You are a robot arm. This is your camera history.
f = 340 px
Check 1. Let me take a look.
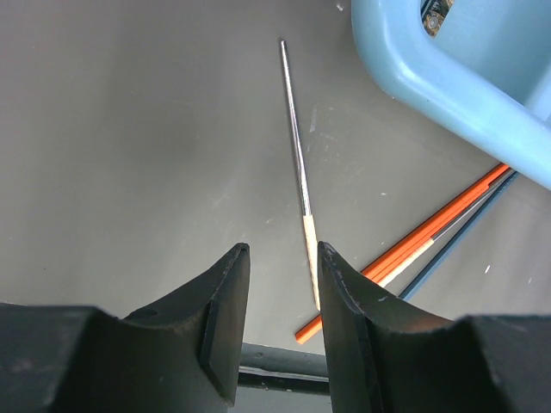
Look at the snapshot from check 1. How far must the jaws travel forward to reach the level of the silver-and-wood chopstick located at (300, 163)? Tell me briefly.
Estimated 73 mm.
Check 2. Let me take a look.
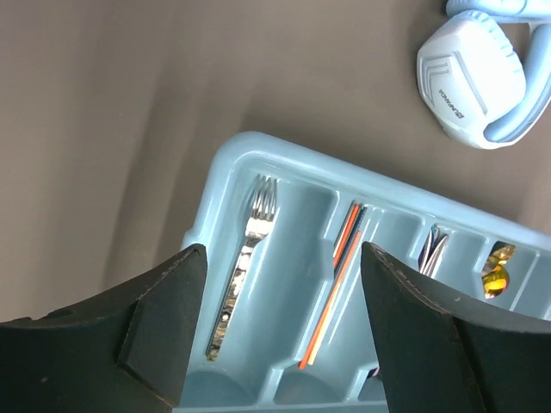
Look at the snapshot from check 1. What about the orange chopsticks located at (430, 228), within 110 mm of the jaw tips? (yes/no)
No
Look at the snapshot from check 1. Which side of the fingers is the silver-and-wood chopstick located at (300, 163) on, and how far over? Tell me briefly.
11 mm right, approximately.
